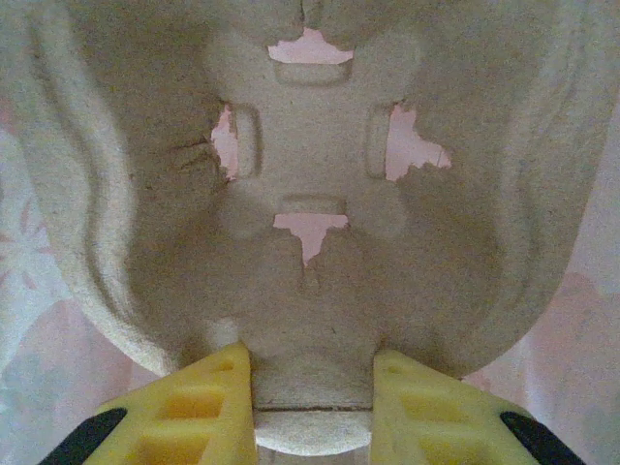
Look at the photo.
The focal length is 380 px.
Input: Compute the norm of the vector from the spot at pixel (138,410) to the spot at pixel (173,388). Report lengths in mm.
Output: 8 millimetres
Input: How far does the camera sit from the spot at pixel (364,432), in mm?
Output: 83 millimetres
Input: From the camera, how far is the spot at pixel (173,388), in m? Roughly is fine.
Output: 0.07 metres
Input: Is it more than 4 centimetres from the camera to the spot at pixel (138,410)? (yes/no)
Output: Yes
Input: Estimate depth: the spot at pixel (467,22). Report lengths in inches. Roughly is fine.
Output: 3 inches
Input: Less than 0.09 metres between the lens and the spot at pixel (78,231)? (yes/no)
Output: Yes
